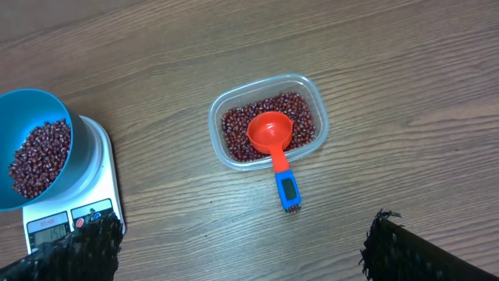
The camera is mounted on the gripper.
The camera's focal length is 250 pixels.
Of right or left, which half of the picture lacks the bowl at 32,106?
Right.

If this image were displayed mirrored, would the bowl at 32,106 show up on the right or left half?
Right.

